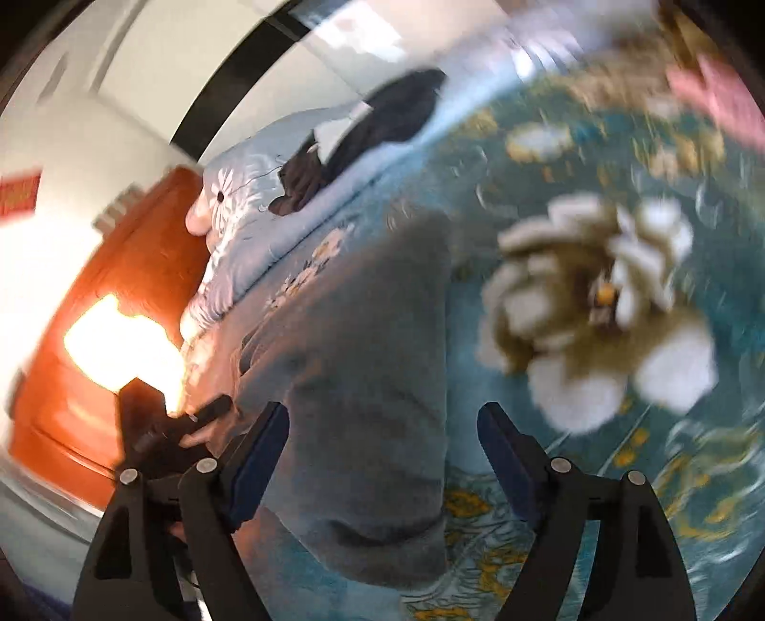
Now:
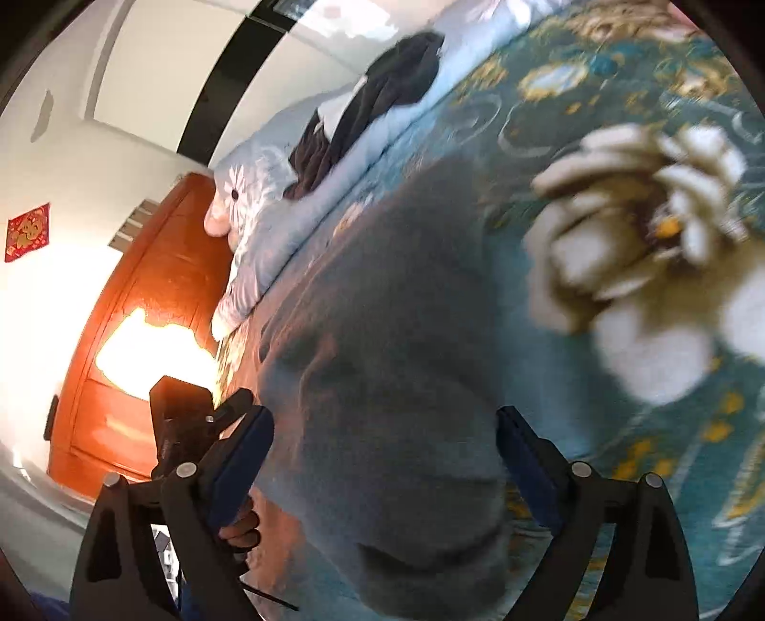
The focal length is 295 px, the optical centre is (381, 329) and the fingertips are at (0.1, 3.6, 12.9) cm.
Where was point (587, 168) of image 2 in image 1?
[545, 235]
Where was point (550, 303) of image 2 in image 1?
[496, 347]
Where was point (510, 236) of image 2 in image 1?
[472, 287]
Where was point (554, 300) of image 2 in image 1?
[500, 345]
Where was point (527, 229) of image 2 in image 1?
[486, 282]
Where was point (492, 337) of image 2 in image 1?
[446, 370]
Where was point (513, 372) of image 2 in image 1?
[459, 398]
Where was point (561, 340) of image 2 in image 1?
[502, 377]
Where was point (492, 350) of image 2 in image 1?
[445, 380]
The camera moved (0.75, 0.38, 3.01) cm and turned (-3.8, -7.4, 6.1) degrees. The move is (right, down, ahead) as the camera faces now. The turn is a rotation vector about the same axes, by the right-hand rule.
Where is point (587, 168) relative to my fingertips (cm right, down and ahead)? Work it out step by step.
Same point in image 1: (545, 235)
Lens distortion: too large to triangulate
Estimated depth: about 11.7 cm
Right of the camera: about 11.6 cm
Down from the camera: about -9.1 cm
Offset = (right, down, depth) - fingertips = (11.6, -9.1, 11.7) - (0.1, 3.6, 12.9) = (11.5, -12.7, -1.2) cm
If I closed now, would that point be between the fingertips? no
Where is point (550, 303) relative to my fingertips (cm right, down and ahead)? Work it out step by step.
Same point in image 1: (496, 347)
Lens distortion: too large to triangulate
Estimated depth: about 12.0 cm
Right of the camera: about 7.8 cm
Down from the camera: about -1.2 cm
Offset = (right, down, depth) - fingertips = (7.8, -1.2, 12.0) - (0.1, 3.6, 12.9) = (7.7, -4.8, -0.9) cm
If I closed now, would that point be between the fingertips? no
